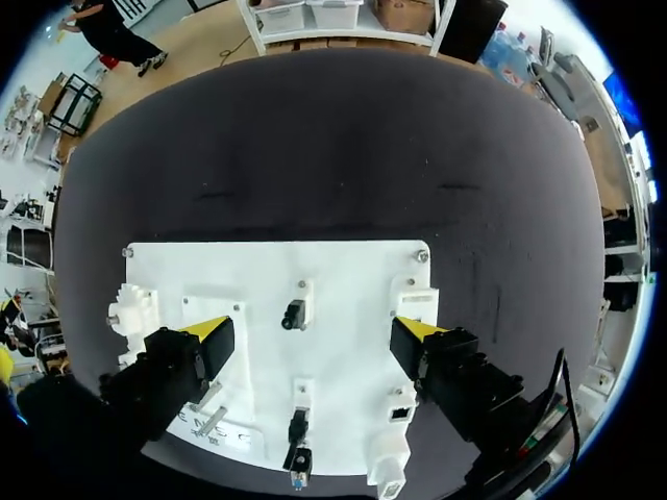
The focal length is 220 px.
**Question:** How far away does the USB connector at (295, 313) sit from the point where this was shot, in cm?
**Answer:** 11.6

**Question:** Which has the larger depth value, the point at (230, 272) or the point at (433, 297)?
**Answer:** point at (230, 272)

**Question:** closer to camera: the point at (394, 374) or the point at (151, 285)?
**Answer:** point at (394, 374)

**Question:** Let me know whether the point at (486, 230) is farther from the camera than 7 centimeters. Return a boolean.
**Answer:** True

